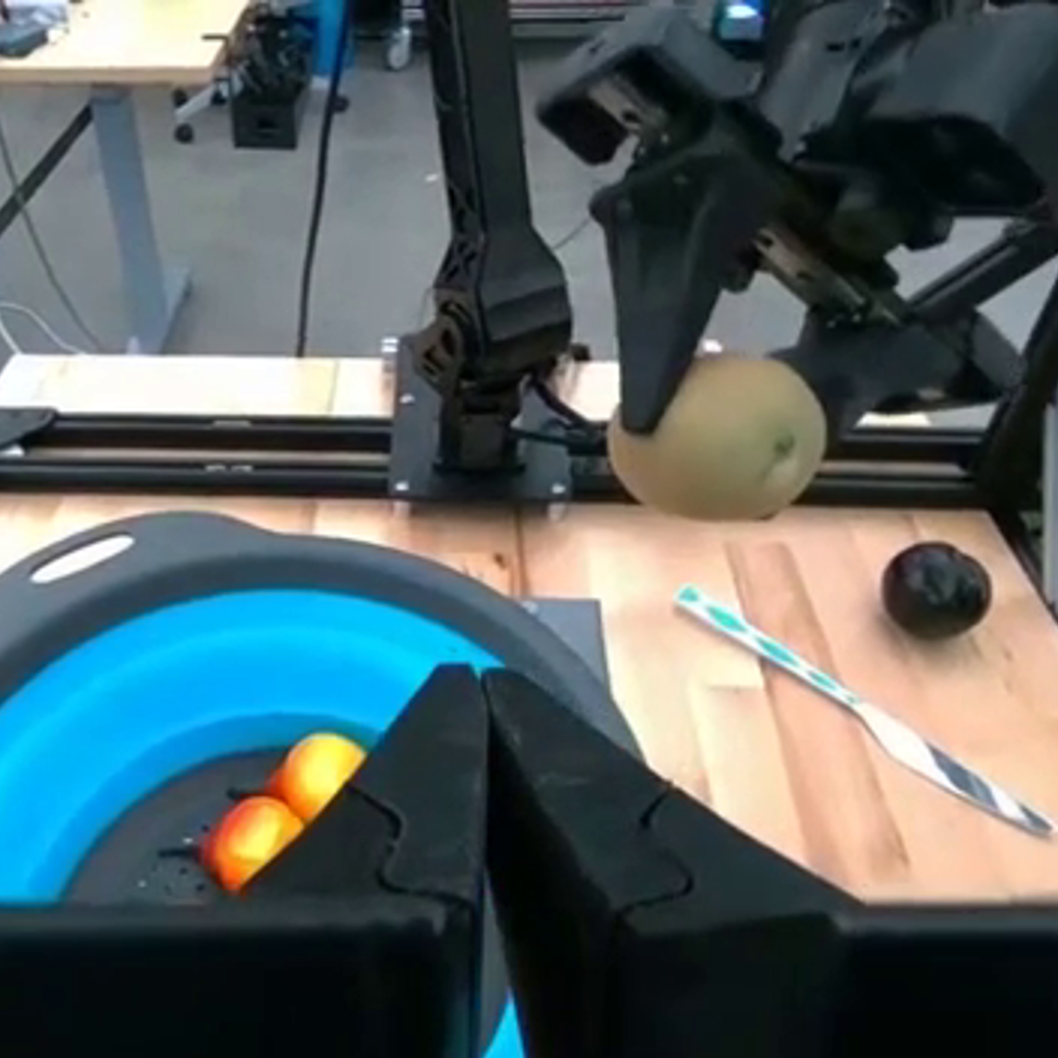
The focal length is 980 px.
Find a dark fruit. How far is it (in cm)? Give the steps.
Location: (936, 584)
Edge pixels: (900, 555), (972, 628)
Apparent size = sqrt((972 - 900)^2 + (628 - 555)^2) = 103 px
True size ≈ 5.7 cm
Distance = focal length * true size / apparent size = 980 * 5.7 / 103 = 54.2 cm
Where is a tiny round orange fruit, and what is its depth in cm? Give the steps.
Location: (259, 825)
Edge pixels: (213, 873), (283, 803)
Apparent size = sqrt((283 - 213)^2 + (873 - 803)^2) = 99 px
True size ≈ 3.0 cm
Distance = focal length * true size / apparent size = 980 * 3.0 / 99 = 29.7 cm
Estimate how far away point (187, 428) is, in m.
0.73
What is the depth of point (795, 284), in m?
0.33
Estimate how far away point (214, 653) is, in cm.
31.3
